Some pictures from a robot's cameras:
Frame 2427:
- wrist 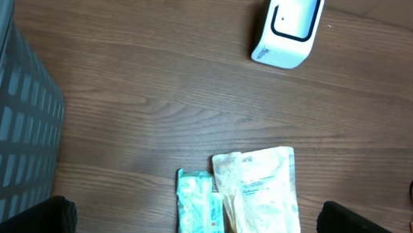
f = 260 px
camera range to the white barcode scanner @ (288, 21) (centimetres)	43
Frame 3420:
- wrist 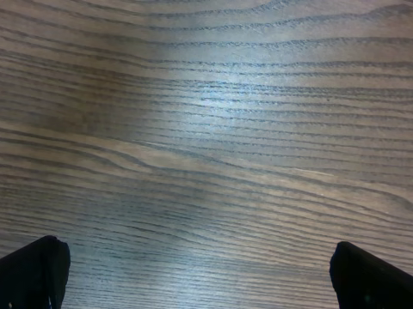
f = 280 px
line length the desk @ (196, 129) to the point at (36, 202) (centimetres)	11
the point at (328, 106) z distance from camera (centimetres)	19
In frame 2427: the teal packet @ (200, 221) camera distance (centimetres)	39
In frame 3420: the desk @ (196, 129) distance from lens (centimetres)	18
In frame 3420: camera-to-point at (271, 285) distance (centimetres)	21
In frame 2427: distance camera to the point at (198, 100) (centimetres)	45
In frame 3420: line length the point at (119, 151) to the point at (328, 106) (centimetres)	14
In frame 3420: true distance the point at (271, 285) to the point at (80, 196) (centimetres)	15
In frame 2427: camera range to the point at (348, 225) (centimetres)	8
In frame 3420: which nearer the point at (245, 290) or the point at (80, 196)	point at (80, 196)
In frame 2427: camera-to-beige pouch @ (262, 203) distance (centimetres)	41
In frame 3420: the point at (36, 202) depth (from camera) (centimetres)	17
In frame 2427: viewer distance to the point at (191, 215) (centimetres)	39
